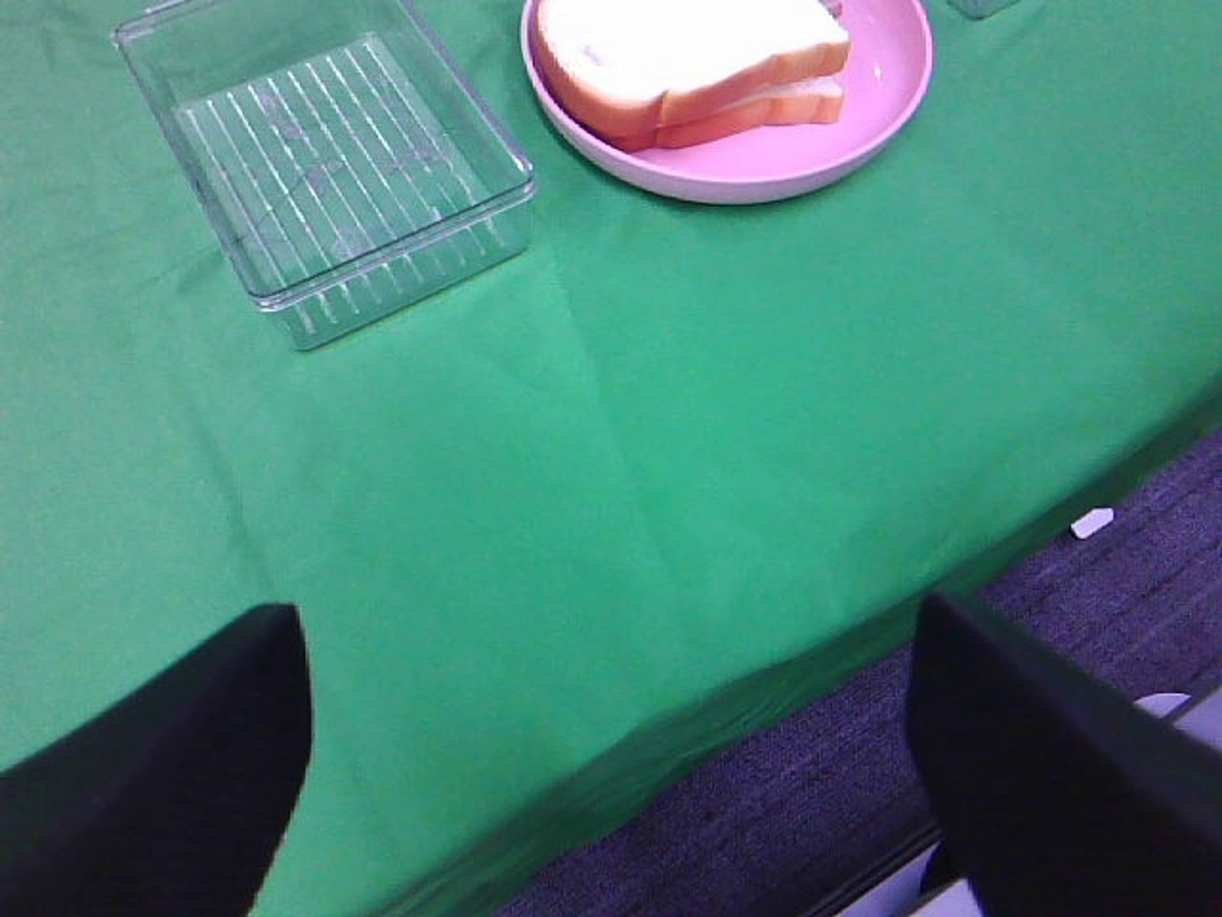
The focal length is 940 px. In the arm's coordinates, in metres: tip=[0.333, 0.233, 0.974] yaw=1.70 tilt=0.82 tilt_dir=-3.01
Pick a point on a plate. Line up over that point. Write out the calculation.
Plate: at (766, 163)
Spot straight below the gripper: (586, 809)
Gap right in the image ≈ 0.087 m
Gap up in the image ≈ 0.302 m
Image right, in the arm's axes = (cos(yaw), sin(yaw)) = (cos(1.70), sin(1.70)) = (-0.129, 0.992)
Image up, in the arm's axes = (-sin(yaw), cos(yaw)) = (-0.992, -0.129)
Move = gap right * image right + gap up * image up = 0.087 * (-0.129, 0.992) + 0.302 * (-0.992, -0.129) = (-0.311, 0.047) m
New position = tip + move = (0.333, 0.233) + (-0.311, 0.047) = (0.022, 0.280) m
Distance to move = sqrt((-0.311)^2 + 0.047^2) = 0.315 m
Lined up before moving (within 0.02 m)? 0.315 >= 0.02, so no
